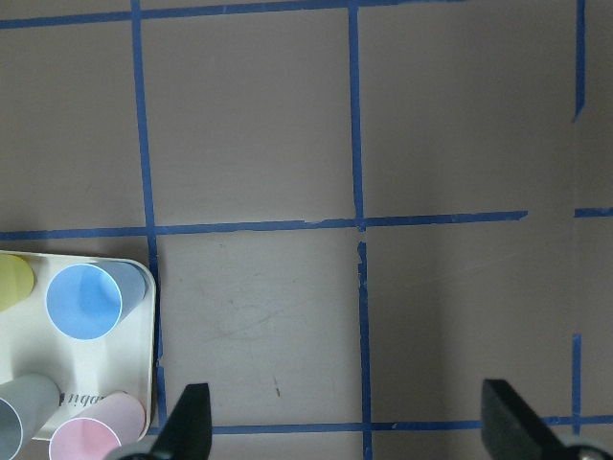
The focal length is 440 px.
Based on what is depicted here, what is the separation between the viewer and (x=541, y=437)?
0.364 feet

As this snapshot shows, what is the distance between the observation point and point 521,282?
1.639 ft

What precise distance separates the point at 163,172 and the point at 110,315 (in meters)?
0.17

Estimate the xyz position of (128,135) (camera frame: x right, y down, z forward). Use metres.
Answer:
(-0.203, -0.108, 0.500)

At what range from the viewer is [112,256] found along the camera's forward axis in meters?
0.51

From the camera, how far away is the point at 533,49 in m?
0.48

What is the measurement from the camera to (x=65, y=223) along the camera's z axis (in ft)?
1.67

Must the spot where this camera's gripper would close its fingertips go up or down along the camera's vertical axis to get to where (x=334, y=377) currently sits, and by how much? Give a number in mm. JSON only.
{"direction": "down", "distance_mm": 111}

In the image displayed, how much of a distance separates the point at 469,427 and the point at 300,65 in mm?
456

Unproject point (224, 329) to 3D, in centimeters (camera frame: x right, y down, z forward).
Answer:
(-9.8, 11.3, 51.5)

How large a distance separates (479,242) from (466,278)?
0.04 m

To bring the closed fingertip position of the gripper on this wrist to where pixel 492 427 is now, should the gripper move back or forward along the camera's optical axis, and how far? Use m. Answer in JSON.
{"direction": "back", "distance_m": 0.024}

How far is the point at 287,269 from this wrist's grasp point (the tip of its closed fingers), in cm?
34.9

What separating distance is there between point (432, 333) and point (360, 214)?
0.16 metres

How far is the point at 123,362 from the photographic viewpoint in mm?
518

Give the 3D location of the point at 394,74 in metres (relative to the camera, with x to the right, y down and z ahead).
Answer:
(0.093, -0.172, 0.485)

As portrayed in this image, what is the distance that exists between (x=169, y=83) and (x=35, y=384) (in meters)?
0.37

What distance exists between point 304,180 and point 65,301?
279 mm

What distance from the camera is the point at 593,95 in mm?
481

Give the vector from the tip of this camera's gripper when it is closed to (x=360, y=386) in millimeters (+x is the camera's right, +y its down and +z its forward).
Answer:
(47, 122, 355)

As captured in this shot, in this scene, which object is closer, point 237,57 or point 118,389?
point 237,57

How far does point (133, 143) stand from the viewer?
50.0cm

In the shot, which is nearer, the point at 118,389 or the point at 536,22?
the point at 536,22

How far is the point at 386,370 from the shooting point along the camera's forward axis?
1.682ft

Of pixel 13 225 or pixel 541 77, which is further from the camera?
pixel 13 225
